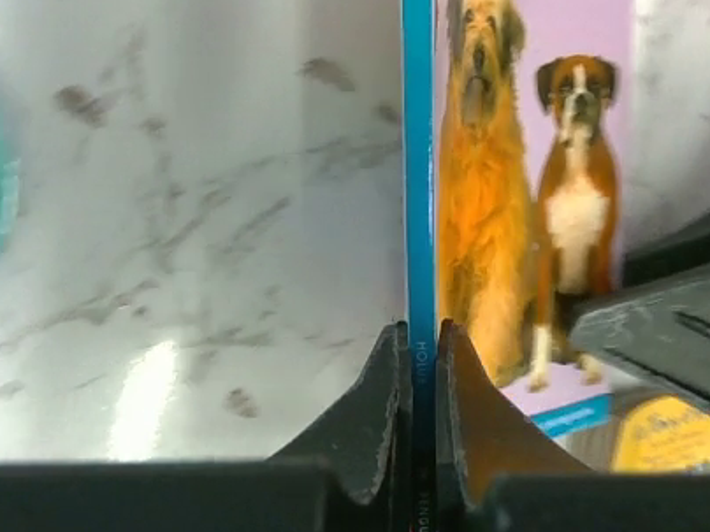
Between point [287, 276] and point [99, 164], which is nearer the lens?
point [99, 164]
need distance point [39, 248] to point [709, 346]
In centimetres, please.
approximately 19.2 cm
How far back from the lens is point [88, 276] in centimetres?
approximately 16.6 cm
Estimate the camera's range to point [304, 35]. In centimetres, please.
approximately 17.9 cm
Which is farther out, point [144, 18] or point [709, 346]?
point [709, 346]
